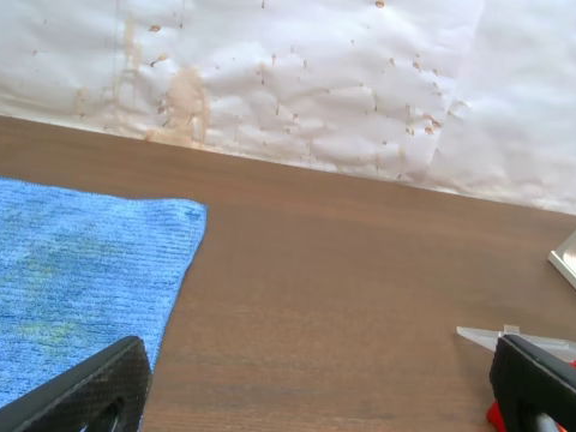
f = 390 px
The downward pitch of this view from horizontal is 30 deg.
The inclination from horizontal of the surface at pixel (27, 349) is 1 deg.
